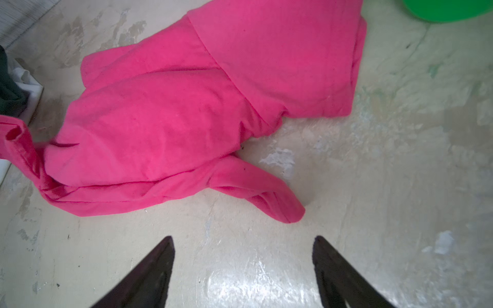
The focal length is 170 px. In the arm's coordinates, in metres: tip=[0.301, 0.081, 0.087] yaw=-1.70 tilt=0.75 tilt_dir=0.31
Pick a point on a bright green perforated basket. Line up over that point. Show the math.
Bright green perforated basket: pixel (448, 10)
Spot straight below the gripper: (270, 226)
Offset right in the image ~ 0.142 m
Offset up in the image ~ 0.151 m
Image right, in the arm's axes = (cos(yaw), sin(yaw)) = (cos(-1.70), sin(-1.70)) = (-0.129, -0.992)
Image up, in the arm's axes = (-sin(yaw), cos(yaw)) = (0.992, -0.129)
Move = offset right * image right + offset up * image up = 0.142 * (-0.129, -0.992) + 0.151 * (0.992, -0.129) = (0.131, -0.160) m
Target = tip + move = (0.301, 0.081) + (0.131, -0.160) = (0.432, -0.079) m
Distance to move = sqrt(0.131**2 + (-0.160)**2) = 0.207 m
Lined up already (within 0.02 m)? 0.207 >= 0.02, so no
